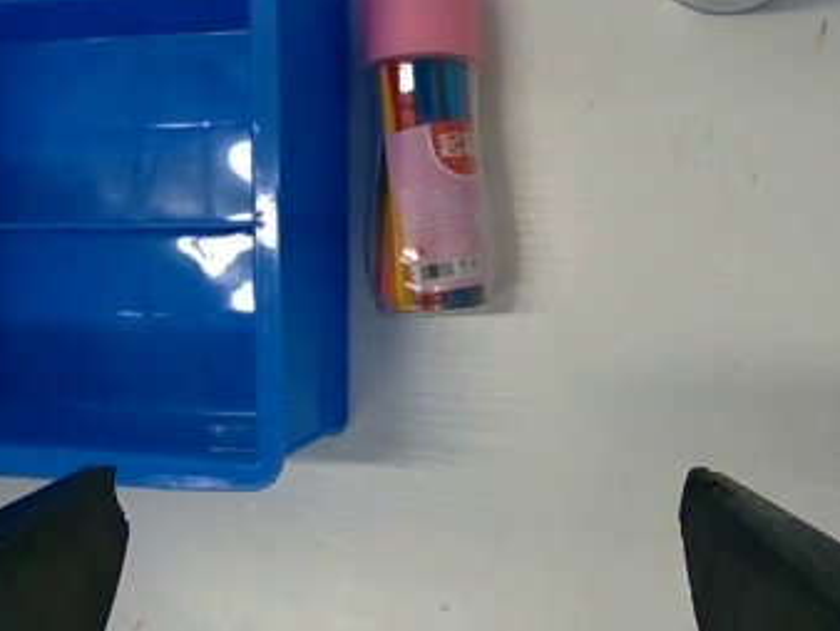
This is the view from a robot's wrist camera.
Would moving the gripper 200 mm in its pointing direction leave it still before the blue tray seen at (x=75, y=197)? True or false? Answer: True.
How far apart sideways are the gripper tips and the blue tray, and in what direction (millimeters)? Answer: left by 154
